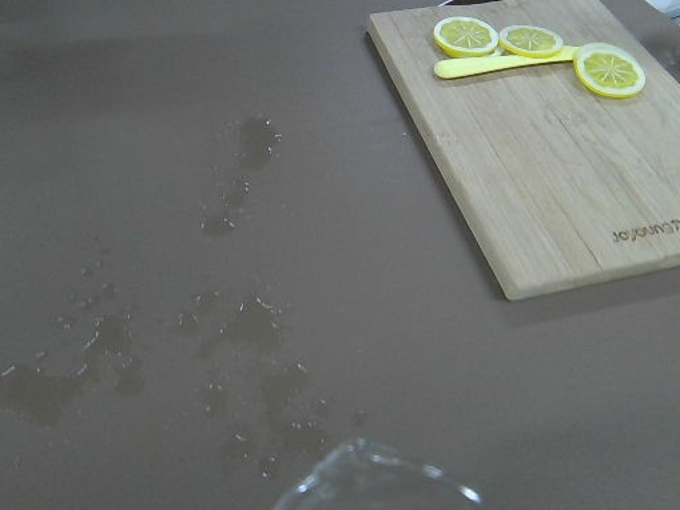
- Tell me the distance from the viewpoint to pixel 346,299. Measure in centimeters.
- 41.4 cm.
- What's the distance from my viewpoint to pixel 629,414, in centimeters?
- 37.6 cm.
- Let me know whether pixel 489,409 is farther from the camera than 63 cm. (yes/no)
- No.
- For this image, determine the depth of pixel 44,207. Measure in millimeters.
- 447 mm.
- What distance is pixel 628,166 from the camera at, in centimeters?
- 48.0 cm.
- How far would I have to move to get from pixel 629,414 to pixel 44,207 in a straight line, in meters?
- 0.417 m.
